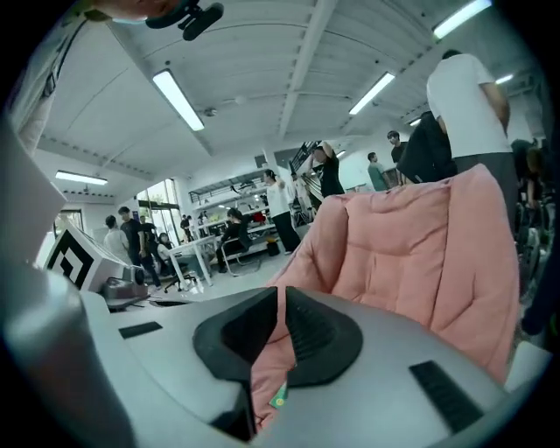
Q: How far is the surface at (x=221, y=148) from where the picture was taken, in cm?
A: 311.7 cm
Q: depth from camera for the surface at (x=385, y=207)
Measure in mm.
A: 365 mm
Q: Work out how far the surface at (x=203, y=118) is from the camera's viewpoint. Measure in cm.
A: 188.3 cm
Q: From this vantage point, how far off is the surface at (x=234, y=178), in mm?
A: 2845 mm
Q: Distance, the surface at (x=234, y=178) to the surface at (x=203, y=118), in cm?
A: 140.3 cm
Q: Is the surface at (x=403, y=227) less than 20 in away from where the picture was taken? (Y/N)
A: Y
